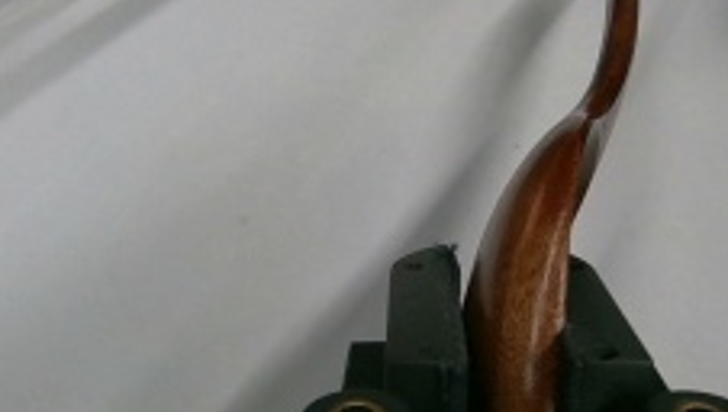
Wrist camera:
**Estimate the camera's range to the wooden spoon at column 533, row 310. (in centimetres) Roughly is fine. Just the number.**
8

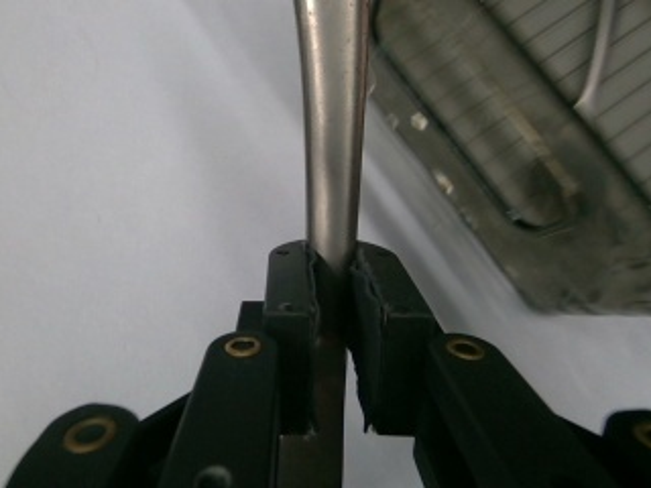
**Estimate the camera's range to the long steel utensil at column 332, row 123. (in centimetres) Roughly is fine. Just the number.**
8

